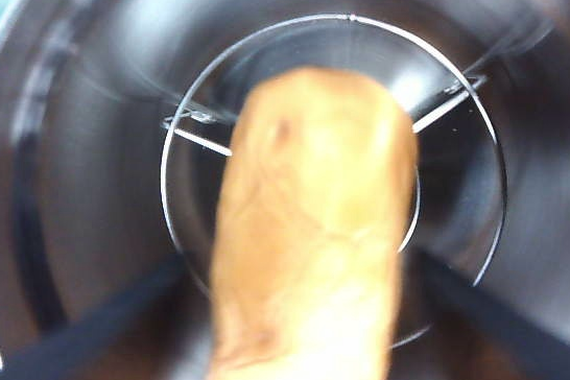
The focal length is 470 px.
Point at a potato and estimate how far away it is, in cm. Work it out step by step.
Position in the image: (311, 248)
Endpoints: (216, 230), (399, 252)
Size in pixels = √((399 − 216)² + (252 − 230)²) = 184 px
True size ≈ 4.0 cm
Depth = focal length × true size ÷ size in pixels = 470 × 4.0 ÷ 184 = 10.2 cm
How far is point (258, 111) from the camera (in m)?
0.104
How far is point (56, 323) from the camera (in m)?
0.120
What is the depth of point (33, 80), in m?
0.115
